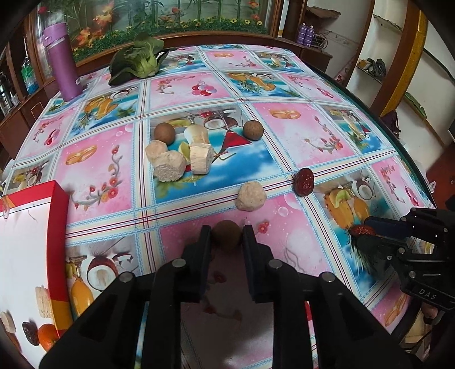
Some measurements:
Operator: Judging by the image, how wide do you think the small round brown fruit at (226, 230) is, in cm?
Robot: 2.2
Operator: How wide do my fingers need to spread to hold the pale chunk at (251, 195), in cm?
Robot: 2.3
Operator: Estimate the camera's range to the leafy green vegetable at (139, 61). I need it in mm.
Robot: 241
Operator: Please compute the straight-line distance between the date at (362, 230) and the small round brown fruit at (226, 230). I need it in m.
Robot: 0.134
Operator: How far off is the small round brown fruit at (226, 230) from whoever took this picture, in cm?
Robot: 11.6
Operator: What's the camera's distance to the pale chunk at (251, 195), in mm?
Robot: 136
